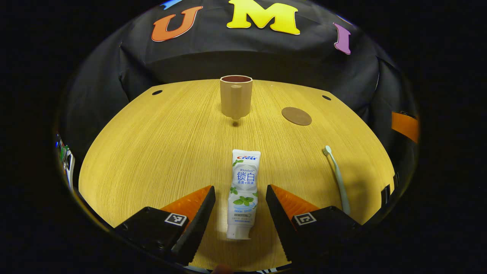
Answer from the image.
Which one is closer to the lens, the coaster at column 296, row 116 or the toothbrush at column 338, row 177, in this image?
Answer:
The toothbrush
Figure out whether the toothpaste at column 243, row 193 or the cup at column 236, row 96 is nearer the camera.
Answer:
The toothpaste
With the gripper opened to 6 inches, will the cup at column 236, row 96 fit between the fingers? True or false?
Answer:
True
Report the depth value at the table at column 159, row 152. I need it in inches. No need to be exact. Say it as you would aloud.
Answer:
Eight inches
